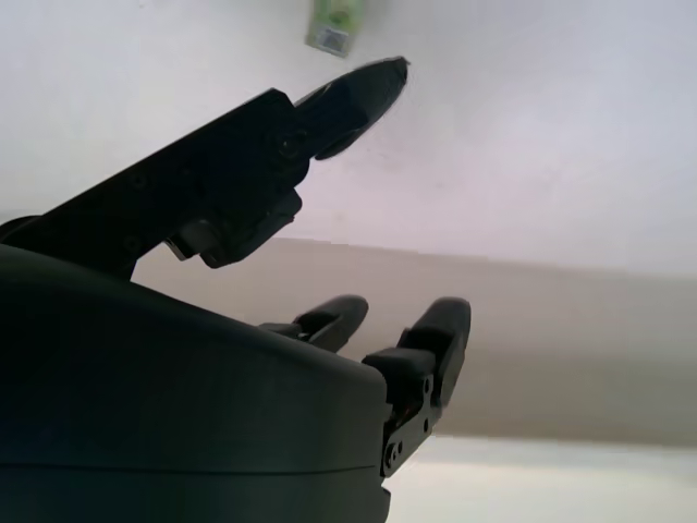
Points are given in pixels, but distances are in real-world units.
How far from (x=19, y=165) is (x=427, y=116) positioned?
0.38 m

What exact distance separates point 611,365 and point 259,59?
0.55 meters

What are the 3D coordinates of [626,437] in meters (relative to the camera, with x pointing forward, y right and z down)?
(0.552, 0.351, 0.228)

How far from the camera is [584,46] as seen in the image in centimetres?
25.9

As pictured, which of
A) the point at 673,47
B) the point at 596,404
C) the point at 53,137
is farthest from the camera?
the point at 596,404

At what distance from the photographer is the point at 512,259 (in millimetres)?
552

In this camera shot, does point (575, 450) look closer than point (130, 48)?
No

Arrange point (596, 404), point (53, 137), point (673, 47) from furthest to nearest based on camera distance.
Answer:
point (596, 404) → point (53, 137) → point (673, 47)

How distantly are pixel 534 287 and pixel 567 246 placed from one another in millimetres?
76

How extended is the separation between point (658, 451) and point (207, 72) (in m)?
0.69

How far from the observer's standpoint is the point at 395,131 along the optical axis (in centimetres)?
35.9

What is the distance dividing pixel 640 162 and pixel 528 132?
10.7 centimetres

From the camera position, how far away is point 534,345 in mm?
558

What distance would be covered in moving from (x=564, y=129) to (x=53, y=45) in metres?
0.37

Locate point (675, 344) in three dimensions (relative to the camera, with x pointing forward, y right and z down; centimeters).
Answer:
(55.1, 41.4, 10.7)

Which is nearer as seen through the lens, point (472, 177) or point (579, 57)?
point (579, 57)

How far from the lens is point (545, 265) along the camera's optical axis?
0.56 m

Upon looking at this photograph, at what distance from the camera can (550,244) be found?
0.51 m

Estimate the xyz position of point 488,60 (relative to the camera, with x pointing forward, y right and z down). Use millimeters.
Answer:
(280, 86, -133)

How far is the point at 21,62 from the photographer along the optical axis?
0.31m

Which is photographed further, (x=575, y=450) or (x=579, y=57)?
(x=575, y=450)

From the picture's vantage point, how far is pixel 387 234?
52.2 cm

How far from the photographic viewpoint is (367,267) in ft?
1.82
